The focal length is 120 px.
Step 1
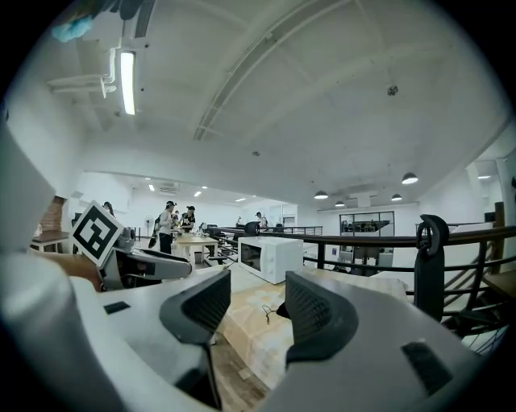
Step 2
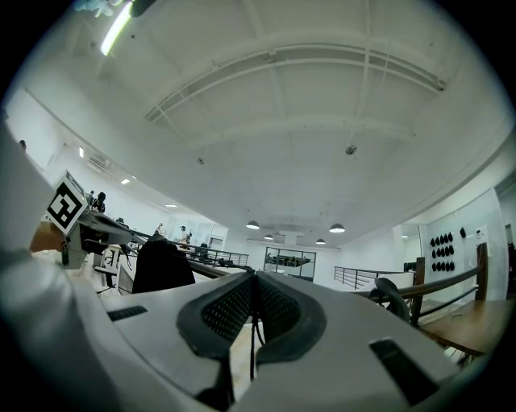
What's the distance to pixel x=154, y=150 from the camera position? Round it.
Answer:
2.1 meters
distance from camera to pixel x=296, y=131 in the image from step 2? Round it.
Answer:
2.1 meters
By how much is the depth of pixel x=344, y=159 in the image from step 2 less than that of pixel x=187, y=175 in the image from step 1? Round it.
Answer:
0.4 meters
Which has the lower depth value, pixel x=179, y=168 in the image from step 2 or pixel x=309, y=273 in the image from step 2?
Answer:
pixel x=179, y=168 in the image from step 2
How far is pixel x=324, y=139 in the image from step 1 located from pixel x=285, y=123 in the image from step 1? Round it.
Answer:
1.2 meters
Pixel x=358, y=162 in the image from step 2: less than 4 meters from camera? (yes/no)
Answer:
yes
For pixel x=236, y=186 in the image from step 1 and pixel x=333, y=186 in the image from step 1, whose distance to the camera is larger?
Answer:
pixel x=333, y=186 in the image from step 1
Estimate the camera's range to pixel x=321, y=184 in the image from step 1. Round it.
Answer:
5.1 meters
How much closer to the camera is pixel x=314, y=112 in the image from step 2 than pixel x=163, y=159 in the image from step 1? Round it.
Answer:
0.7 meters
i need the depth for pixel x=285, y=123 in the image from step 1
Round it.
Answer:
2.5 meters
